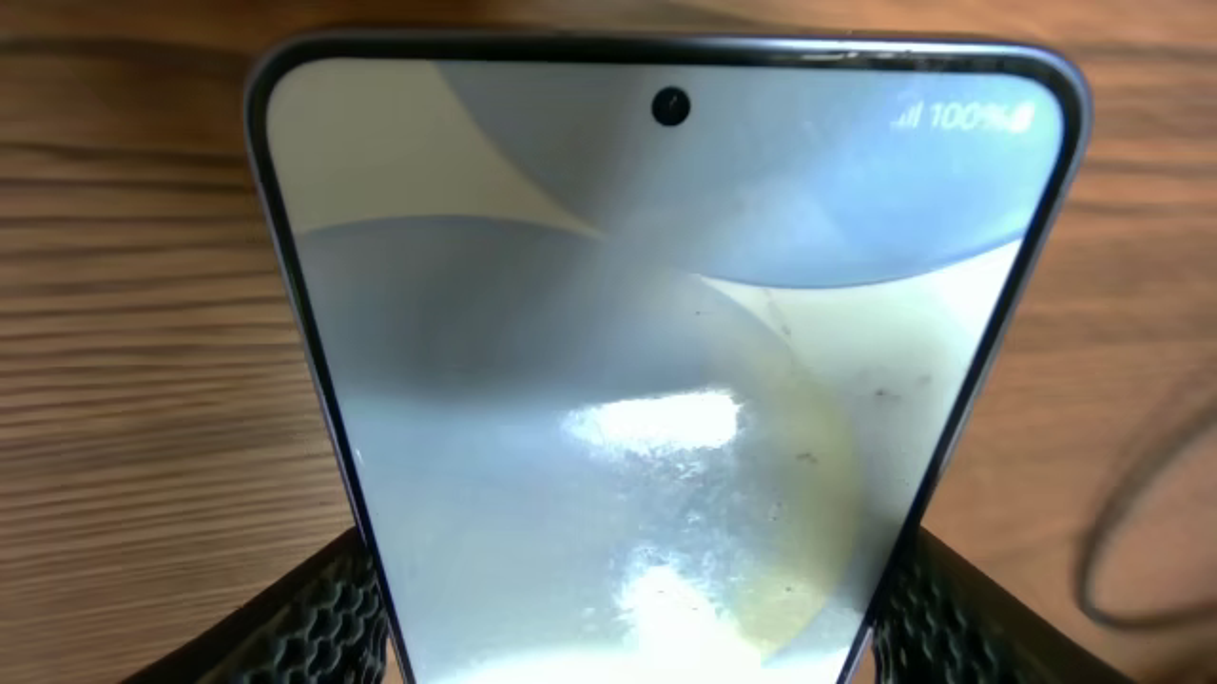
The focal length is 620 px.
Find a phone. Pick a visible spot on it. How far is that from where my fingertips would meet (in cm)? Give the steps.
Where the fingertips would meet: at (604, 561), depth ~ 9.5 cm
Phone: at (656, 247), depth ~ 6.1 cm
Ahead = object depth - fingertip depth = 6.1 - 9.5 = -3.4 cm
Right of the fingertips ~ 0.6 cm
Down from the fingertips ~ -4.3 cm
Total distance = sqrt(ahead**2 + right**2 + down**2) = sqrt((-3.4)**2 + 0.6**2 + (-4.3)**2) = 5.5 cm
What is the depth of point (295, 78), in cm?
5.4
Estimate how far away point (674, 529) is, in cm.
8.3
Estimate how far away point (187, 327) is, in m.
0.110
